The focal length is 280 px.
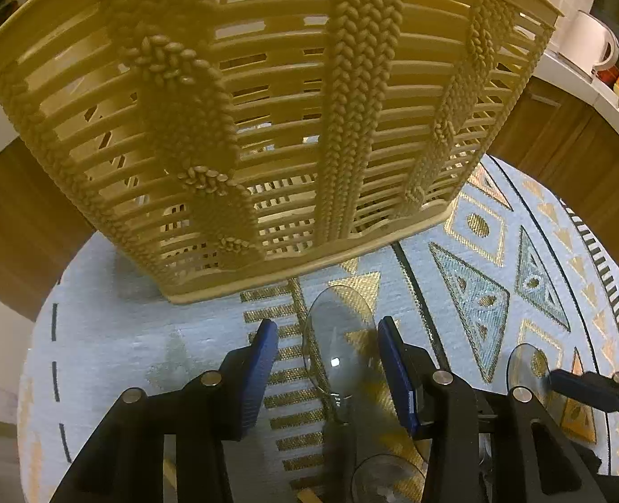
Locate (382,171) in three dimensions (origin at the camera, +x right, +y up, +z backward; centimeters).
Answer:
(2.7, 3.0, -9.7)

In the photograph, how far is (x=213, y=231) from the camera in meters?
0.10

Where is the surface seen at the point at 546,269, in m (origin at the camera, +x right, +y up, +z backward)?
(0.171, -0.012, -0.145)

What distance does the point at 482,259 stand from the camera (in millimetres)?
149

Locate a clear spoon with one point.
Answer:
(338, 347)

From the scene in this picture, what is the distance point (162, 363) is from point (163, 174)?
0.10 metres

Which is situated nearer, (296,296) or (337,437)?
(337,437)

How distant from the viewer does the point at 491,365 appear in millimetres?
117

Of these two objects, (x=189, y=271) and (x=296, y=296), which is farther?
(x=296, y=296)

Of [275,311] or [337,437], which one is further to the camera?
[275,311]

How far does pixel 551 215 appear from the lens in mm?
170

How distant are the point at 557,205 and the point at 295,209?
245 mm

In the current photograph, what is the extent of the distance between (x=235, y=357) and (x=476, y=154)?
0.14 metres

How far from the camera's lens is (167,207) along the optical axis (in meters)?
0.08

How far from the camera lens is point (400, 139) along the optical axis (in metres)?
0.09

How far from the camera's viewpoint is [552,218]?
0.553 feet

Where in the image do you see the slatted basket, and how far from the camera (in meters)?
[284,117], 0.064 meters

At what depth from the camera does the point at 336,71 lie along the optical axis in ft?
0.18

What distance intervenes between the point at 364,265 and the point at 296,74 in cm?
11.0
